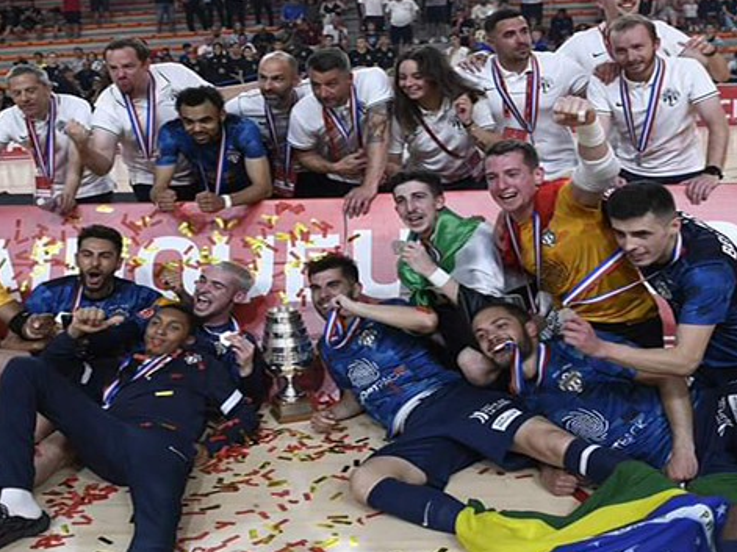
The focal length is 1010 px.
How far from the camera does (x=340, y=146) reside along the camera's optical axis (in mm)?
6079

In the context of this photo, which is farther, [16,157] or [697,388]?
[16,157]

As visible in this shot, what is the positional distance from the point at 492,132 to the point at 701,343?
211 cm

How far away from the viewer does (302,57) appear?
20445mm

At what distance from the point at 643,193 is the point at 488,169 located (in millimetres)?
893

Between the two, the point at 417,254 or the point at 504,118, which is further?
the point at 504,118

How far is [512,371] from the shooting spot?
472 cm

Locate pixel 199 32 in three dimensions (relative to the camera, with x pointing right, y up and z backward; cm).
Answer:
(-419, 606, -2468)

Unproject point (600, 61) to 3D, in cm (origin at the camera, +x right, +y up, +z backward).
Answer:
(134, 125, -589)

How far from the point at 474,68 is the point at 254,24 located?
1989 centimetres

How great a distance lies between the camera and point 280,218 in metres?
6.07

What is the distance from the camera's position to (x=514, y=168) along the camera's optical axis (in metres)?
4.54

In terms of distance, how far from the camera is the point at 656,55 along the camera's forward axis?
5.27 meters

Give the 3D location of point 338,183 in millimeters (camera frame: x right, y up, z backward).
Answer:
(-190, 585, -6360)

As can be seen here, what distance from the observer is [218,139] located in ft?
19.3

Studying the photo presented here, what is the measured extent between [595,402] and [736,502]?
3.38ft

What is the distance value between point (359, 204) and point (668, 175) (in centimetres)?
169

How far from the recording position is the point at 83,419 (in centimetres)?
423

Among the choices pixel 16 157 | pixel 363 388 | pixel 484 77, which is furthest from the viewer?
pixel 16 157

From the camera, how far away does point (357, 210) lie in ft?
18.9

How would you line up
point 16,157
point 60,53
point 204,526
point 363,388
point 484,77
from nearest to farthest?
point 204,526 < point 363,388 < point 484,77 < point 16,157 < point 60,53

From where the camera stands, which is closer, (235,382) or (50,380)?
(50,380)

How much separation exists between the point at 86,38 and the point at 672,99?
22523 mm
